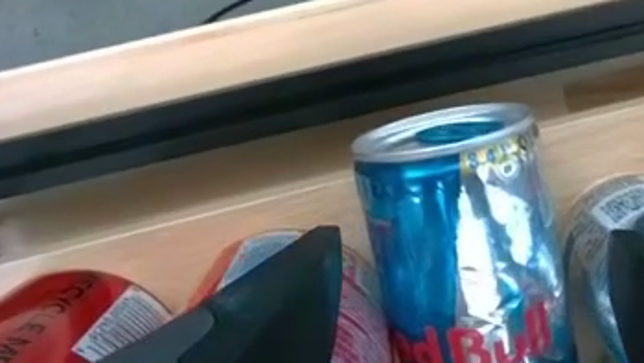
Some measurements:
depth from camera for the blue canned beverage at (470, 271)
Give it in inches.
=> 5.8 in
Tell me the distance from the camera to the spot at pixel (587, 19). Give it in inches.
=> 7.9 in
I'd like the distance from the camera to the spot at pixel (626, 292). Give it in inches.
=> 3.6 in
Distance of the spot at pixel (637, 319) from the lens? Give it in inches.
=> 3.4 in
What's the range from the camera to the spot at pixel (446, 117)? Give it in inches.
=> 6.8 in
Depth reading at the spot at pixel (589, 52)? Give it in inches.
=> 7.9 in
what depth is the spot at pixel (438, 338) at
Give it in inches.
=> 6.1 in
How far does the spot at pixel (295, 292) lie from the point of view of this shot? Give it in inches.
=> 3.2 in
